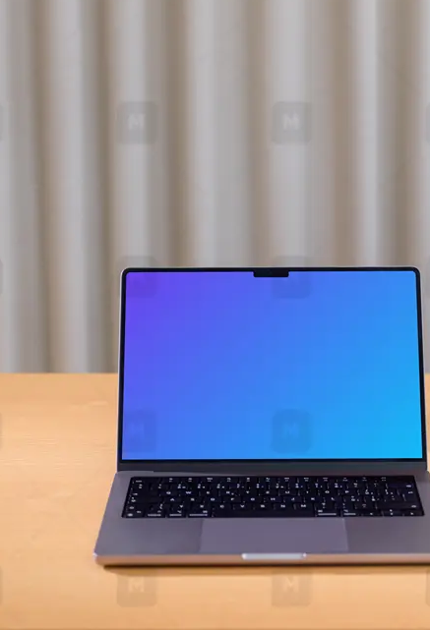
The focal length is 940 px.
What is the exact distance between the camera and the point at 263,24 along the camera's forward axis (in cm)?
234

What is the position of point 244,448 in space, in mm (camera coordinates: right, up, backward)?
(32, -143, -1011)

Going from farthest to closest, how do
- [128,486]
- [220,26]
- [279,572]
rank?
[220,26]
[128,486]
[279,572]

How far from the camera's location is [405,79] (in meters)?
2.33

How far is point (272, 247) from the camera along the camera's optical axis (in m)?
2.43

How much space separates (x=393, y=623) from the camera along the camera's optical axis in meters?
0.73

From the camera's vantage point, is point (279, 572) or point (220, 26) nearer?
point (279, 572)

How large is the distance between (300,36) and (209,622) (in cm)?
185

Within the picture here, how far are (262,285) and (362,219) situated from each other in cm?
138

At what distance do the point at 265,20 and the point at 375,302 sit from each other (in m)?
1.49

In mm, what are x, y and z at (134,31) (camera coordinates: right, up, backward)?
(-203, 712, -2340)

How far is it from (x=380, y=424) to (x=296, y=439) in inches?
3.6

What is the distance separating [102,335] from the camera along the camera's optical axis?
2535mm

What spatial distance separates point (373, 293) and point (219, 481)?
0.88ft

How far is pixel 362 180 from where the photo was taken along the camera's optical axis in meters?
2.36

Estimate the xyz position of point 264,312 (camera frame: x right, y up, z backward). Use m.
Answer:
(0.05, 0.00, -1.04)

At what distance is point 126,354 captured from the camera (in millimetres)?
1035

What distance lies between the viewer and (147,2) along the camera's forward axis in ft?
7.67

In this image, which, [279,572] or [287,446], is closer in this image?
[279,572]

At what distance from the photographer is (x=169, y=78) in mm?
2390

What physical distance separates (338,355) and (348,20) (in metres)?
1.50

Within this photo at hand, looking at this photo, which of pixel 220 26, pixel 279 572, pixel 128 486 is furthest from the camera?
pixel 220 26

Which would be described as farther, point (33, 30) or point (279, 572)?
point (33, 30)
